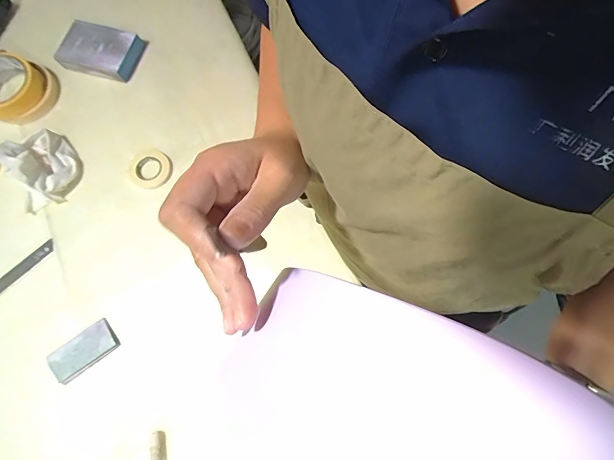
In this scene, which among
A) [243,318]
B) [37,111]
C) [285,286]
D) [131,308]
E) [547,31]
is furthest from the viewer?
[37,111]

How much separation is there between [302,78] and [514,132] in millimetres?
112

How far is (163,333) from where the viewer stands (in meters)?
0.490

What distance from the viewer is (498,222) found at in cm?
16.4

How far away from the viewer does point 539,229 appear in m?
0.158

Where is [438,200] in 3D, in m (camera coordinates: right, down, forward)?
(0.064, -0.014, 0.177)

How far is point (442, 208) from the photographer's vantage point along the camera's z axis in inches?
6.98

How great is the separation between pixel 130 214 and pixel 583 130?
0.509 m

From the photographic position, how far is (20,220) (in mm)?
532

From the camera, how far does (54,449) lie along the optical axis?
1.500 ft

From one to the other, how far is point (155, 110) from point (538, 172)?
54.1cm

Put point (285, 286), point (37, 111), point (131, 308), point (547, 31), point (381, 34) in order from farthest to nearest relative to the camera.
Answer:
1. point (37, 111)
2. point (131, 308)
3. point (285, 286)
4. point (381, 34)
5. point (547, 31)

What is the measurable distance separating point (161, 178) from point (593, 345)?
0.518 meters

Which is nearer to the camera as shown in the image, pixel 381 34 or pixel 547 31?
pixel 547 31

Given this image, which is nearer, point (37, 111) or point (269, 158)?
point (269, 158)

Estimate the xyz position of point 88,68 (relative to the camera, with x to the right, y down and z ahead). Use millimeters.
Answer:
(-301, -225, 556)

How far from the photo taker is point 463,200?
167 mm

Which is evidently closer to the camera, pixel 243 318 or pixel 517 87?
pixel 517 87

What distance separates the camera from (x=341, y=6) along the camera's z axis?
17.8 cm

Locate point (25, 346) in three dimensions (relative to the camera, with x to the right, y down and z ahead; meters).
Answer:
(-0.329, 0.138, 0.480)

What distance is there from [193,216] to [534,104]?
0.156m

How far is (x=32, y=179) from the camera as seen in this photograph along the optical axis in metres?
0.504

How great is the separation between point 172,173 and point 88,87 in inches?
7.09
